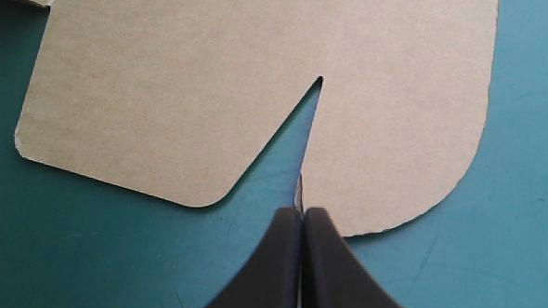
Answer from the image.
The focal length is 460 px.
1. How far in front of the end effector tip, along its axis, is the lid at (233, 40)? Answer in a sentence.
In the pointing direction, the distance still to close between the jaws and the lid at (233, 40) is 17.8 centimetres.
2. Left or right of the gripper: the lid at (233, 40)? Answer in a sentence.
Relative to my fingers, the lid at (233, 40) is on my left.
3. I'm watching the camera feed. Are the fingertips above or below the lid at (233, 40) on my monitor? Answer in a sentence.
The fingertips appear below the lid at (233, 40) in the 2D image.
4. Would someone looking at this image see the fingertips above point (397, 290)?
Yes.
